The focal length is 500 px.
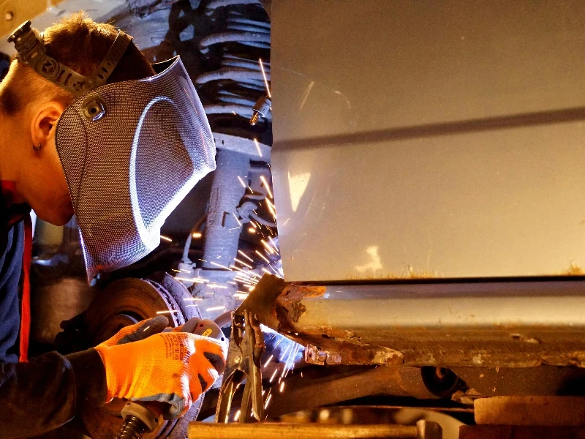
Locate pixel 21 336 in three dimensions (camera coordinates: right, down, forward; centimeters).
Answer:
(-112, 48, 208)

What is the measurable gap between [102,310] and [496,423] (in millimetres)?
2057

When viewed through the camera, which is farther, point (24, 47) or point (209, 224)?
point (209, 224)

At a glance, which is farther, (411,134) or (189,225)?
(189,225)

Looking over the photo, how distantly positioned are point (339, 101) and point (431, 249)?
1.25ft

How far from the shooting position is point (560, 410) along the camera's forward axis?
3.58 feet

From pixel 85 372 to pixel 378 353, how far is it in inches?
43.5

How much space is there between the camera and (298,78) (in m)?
1.14

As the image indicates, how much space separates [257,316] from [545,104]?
2.59 feet

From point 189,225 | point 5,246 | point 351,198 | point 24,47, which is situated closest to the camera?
point 351,198

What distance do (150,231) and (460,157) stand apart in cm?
114

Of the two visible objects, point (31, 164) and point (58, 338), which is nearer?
point (31, 164)

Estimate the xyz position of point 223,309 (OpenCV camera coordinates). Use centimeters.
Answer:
(-35, 46, 252)

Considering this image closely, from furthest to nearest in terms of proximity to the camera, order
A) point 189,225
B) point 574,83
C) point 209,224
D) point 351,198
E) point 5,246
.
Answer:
point 189,225
point 209,224
point 5,246
point 351,198
point 574,83

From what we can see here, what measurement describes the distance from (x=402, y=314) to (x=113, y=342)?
1.43m

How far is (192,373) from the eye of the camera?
180 cm

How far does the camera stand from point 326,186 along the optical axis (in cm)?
112

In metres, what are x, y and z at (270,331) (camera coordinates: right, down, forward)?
(-0.06, 0.33, 1.45)

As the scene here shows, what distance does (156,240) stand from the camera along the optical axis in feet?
5.96

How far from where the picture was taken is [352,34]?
3.59 feet

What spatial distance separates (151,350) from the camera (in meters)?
1.83

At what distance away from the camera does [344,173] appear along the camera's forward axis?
110 cm

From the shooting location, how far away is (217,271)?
2.47 meters
